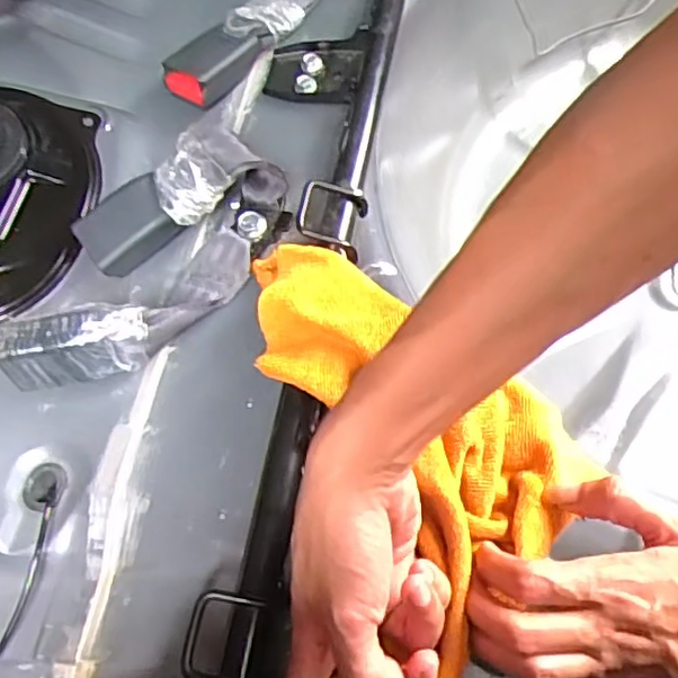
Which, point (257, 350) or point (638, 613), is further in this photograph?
point (257, 350)

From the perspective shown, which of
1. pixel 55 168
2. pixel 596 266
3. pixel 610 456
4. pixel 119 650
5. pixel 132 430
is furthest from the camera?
pixel 610 456

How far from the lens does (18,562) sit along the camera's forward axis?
46.1cm

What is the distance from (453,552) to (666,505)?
0.992 feet

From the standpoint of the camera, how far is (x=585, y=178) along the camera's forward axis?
26.4 centimetres

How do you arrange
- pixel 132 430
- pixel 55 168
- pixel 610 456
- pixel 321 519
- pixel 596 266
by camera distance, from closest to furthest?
pixel 596 266
pixel 321 519
pixel 132 430
pixel 55 168
pixel 610 456

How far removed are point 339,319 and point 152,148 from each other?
10.23 inches

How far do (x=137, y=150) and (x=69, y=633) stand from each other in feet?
1.22

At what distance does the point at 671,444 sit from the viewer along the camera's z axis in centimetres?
62.3

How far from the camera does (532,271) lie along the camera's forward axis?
28.2 cm

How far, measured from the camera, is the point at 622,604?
34.4 cm

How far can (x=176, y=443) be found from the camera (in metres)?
0.46

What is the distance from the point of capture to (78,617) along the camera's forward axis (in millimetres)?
436

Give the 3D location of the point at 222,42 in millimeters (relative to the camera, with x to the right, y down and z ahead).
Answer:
(-98, -248, 576)

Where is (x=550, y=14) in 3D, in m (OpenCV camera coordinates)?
(0.223, -0.344, 0.727)

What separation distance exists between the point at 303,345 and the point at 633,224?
0.23 meters

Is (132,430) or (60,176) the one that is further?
(60,176)

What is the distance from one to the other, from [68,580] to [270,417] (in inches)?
6.61

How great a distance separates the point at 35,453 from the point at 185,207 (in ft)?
0.66

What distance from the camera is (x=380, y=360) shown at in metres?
0.32

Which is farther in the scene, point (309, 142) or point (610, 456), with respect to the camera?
point (610, 456)

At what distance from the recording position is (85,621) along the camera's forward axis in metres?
0.43

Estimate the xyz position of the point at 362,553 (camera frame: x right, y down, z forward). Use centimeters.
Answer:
(1.1, 10.1, 32.4)
